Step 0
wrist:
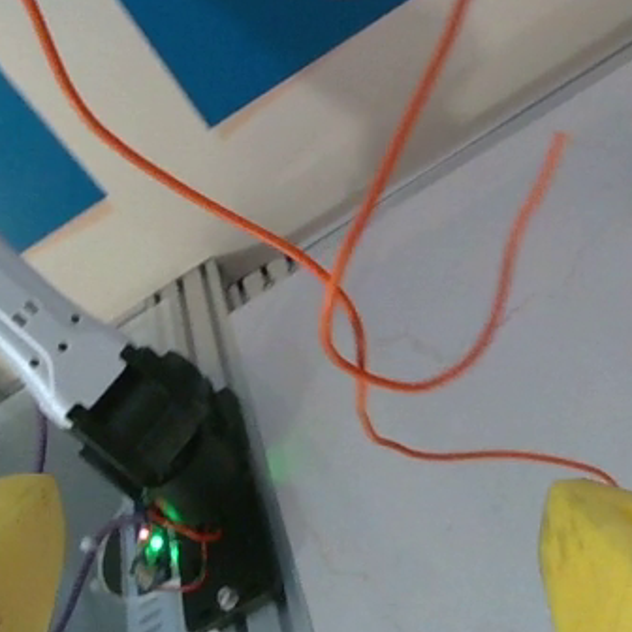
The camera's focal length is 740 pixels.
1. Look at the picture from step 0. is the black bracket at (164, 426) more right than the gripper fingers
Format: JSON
{"estimate": false}
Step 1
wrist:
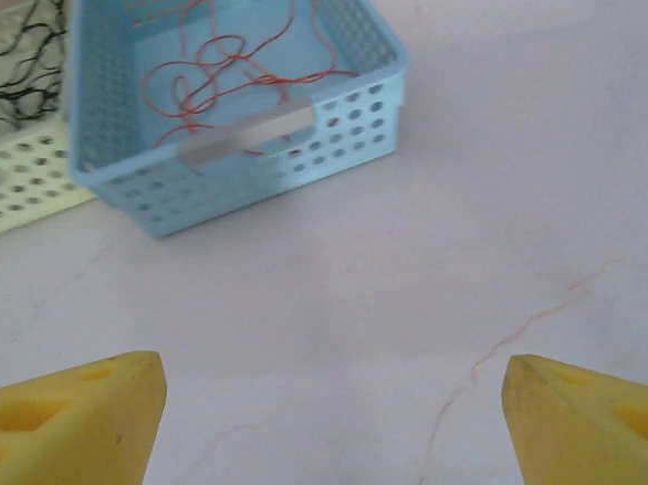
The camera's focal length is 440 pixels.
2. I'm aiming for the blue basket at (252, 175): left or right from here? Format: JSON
{"estimate": "left"}
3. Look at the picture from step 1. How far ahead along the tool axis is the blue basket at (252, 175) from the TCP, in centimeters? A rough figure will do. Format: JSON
{"estimate_cm": 19}
